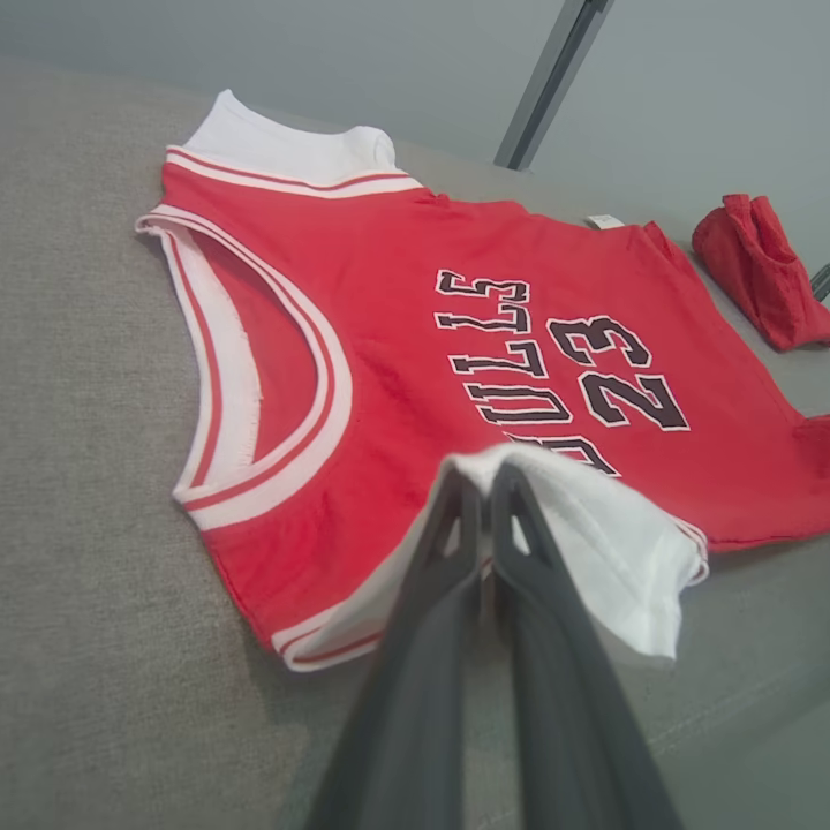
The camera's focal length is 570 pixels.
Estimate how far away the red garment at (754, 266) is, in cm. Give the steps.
Real size ~ 15.1 cm
Opposite edges: (721, 208), (799, 344)
Size in pixels = sqrt((799 - 721)**2 + (344 - 208)**2) = 157 px
Distance = focal length * real size / size in pixels = 570 * 15.1 / 157 = 54.8 cm
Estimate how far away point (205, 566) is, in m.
0.20
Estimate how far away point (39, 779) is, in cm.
15.0
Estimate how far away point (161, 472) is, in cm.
20.6
